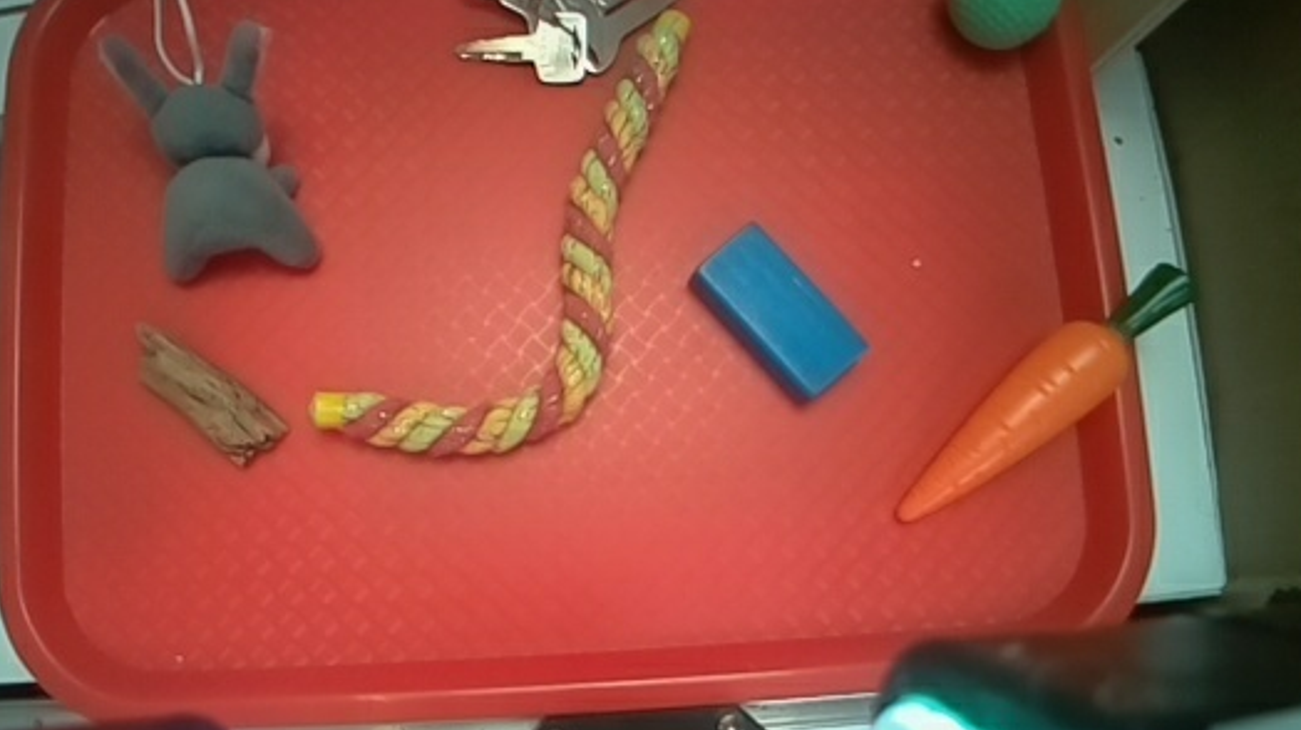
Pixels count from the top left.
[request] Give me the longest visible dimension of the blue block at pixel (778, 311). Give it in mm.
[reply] 67 mm
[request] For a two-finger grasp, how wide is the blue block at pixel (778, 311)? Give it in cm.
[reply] 3.5 cm
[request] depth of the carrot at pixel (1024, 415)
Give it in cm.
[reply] 30.6 cm
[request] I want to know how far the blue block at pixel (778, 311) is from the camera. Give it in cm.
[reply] 31.1 cm
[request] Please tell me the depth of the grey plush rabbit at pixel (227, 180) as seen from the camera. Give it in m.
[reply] 0.307 m
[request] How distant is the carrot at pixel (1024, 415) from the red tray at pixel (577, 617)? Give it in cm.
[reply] 18.7 cm
